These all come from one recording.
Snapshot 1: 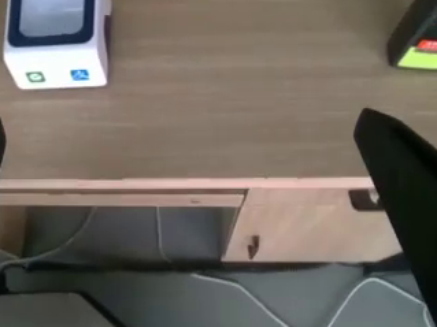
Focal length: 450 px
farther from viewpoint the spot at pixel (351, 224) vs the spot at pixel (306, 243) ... the spot at pixel (306, 243)
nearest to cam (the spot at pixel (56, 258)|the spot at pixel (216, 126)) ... the spot at pixel (216, 126)
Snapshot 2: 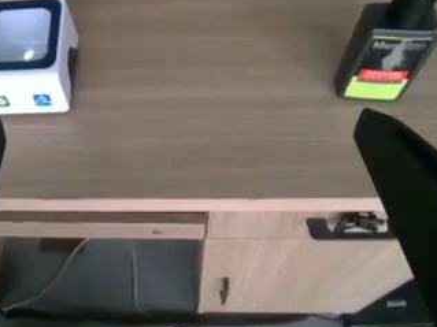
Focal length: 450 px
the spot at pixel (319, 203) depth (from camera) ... 443 mm
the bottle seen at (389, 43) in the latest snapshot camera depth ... 418 mm
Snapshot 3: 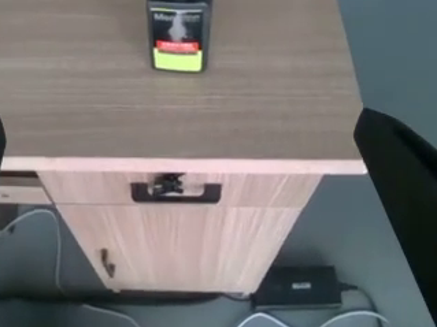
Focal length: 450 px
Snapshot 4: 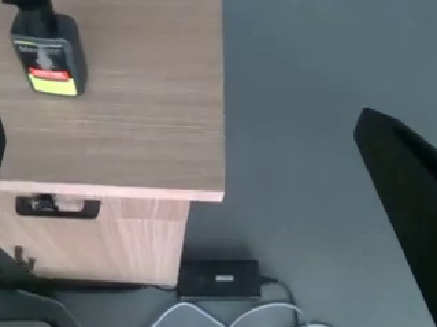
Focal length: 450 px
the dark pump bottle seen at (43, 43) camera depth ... 413 mm
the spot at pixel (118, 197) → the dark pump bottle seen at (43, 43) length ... 204 mm
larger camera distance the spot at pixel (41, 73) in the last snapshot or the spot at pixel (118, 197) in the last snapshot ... the spot at pixel (118, 197) in the last snapshot
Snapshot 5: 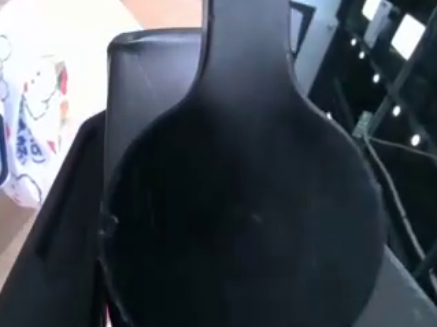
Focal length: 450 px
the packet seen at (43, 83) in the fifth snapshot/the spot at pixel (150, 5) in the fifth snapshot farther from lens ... the spot at pixel (150, 5) in the fifth snapshot
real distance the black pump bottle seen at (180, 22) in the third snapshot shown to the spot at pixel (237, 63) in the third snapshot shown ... 104 mm
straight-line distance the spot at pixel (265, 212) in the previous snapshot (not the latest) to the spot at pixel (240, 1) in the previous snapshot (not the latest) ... 787 mm
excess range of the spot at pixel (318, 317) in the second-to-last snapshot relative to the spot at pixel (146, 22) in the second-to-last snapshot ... 582 mm
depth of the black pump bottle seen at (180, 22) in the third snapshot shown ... 433 mm
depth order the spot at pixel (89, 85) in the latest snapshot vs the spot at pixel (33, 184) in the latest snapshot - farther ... the spot at pixel (89, 85) in the latest snapshot
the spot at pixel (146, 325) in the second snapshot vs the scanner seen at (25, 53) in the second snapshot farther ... the spot at pixel (146, 325) in the second snapshot
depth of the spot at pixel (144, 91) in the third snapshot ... 486 mm
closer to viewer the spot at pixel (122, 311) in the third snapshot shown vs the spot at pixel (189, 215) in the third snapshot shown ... the spot at pixel (189, 215) in the third snapshot shown
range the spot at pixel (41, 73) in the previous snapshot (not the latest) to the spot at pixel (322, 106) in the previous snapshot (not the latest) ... 1107 mm
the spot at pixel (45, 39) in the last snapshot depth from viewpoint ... 501 mm
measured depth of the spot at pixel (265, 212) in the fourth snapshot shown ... 1242 mm
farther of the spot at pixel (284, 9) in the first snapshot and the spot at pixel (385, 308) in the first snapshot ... the spot at pixel (385, 308) in the first snapshot
